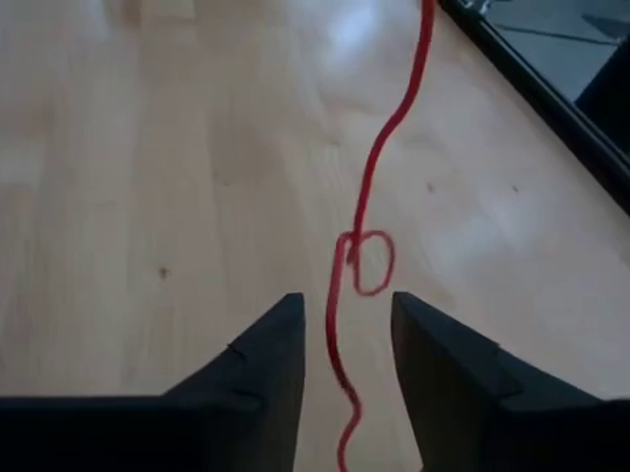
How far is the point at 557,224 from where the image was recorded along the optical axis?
0.289 metres

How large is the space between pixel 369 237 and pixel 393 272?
0.079 ft

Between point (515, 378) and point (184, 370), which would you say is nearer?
point (515, 378)

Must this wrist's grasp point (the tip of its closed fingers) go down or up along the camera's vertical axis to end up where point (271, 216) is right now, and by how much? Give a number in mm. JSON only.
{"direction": "up", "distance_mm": 29}

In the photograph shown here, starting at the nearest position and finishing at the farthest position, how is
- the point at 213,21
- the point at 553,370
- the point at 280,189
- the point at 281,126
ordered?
1. the point at 553,370
2. the point at 280,189
3. the point at 281,126
4. the point at 213,21

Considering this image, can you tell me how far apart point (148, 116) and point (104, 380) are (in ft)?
0.549

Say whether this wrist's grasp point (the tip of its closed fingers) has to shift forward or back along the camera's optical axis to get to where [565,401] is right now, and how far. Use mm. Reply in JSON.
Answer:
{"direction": "back", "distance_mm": 53}

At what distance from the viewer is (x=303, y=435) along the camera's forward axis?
0.529 feet

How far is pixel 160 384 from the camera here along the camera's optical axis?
16.0 centimetres

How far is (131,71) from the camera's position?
0.942 feet

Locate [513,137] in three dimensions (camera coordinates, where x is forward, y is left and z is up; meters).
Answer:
(0.354, -0.164, 0.082)

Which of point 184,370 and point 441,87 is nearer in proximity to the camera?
point 184,370

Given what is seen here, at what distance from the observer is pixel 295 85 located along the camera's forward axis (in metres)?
0.325

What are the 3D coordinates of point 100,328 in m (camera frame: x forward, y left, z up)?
(0.169, 0.086, -0.037)

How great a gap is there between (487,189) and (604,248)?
3.33 inches

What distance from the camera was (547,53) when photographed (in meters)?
2.837

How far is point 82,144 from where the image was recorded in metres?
0.232

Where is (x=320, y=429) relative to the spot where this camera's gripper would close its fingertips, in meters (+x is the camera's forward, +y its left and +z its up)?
(0.055, 0.007, -0.056)

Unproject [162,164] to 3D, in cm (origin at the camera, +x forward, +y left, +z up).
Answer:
(23.7, 8.6, 4.0)

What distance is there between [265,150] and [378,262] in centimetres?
10.1

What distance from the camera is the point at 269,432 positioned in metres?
0.060

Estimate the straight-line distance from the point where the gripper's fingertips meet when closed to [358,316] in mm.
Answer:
96

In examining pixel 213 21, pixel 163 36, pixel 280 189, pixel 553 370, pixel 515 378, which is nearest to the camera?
pixel 515 378

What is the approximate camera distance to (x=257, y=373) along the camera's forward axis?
0.211 feet

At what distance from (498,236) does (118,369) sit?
0.726ft

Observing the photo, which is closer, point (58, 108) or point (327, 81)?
point (58, 108)

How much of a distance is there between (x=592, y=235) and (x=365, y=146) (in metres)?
0.166
